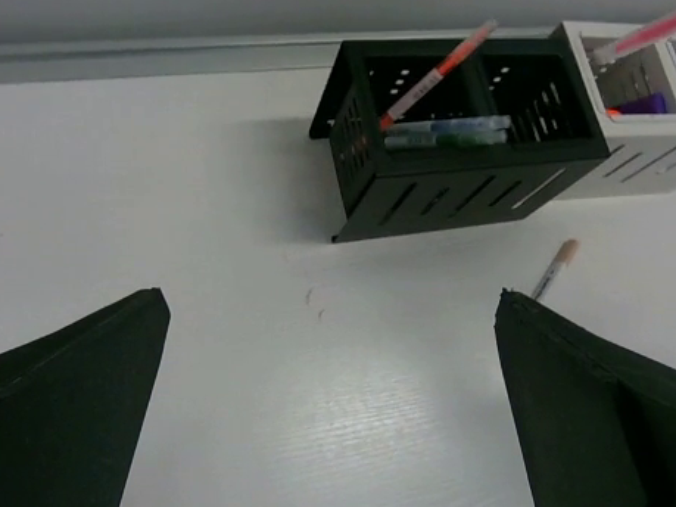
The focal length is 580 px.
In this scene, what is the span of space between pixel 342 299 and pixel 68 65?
313 millimetres

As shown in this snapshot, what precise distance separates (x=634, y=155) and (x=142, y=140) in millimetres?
412

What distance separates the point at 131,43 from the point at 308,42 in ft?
0.56

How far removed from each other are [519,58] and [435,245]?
6.67 inches

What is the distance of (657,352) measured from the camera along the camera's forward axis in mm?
524

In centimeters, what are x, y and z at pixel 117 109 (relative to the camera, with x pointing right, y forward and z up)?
(-18.5, 48.1, 12.0)

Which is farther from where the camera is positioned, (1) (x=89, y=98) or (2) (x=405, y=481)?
(1) (x=89, y=98)

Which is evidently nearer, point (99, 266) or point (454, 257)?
point (99, 266)

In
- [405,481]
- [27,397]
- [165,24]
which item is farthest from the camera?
[165,24]

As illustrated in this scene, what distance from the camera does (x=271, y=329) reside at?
1.478 feet

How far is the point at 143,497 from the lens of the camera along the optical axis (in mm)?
393

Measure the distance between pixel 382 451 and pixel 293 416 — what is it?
7.2 cm

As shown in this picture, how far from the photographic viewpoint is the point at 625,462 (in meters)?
0.08

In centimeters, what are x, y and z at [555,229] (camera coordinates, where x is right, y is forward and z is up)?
(20.8, 54.4, 2.3)

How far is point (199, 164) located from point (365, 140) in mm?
169

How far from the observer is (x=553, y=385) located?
108mm

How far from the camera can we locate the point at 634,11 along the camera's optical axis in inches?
27.32

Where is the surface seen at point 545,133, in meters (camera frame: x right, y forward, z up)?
(0.172, 0.470, 0.100)

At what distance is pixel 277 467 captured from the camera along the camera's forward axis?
419 mm

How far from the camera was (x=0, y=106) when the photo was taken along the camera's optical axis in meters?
0.46

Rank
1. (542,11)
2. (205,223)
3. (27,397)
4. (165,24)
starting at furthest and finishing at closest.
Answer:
(542,11)
(165,24)
(205,223)
(27,397)

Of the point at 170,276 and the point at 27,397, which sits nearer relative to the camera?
the point at 27,397

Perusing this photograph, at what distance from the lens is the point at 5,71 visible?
0.48 metres
